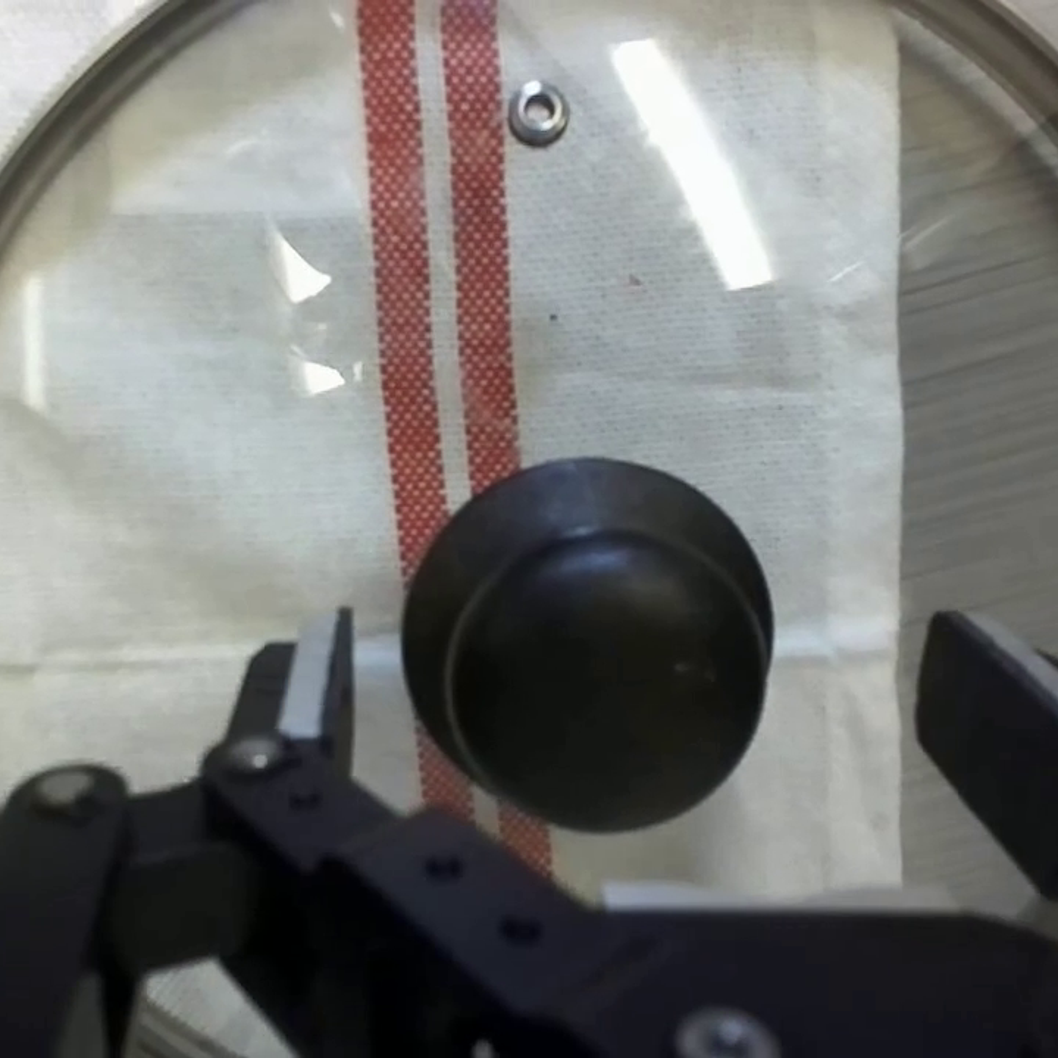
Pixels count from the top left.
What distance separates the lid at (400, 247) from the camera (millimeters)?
192 mm from the camera.

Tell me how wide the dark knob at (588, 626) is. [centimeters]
5.3 cm wide.

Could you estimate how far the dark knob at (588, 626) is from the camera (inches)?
About 5.8 in from the camera.

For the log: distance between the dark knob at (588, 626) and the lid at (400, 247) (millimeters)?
Looks like 83 mm.

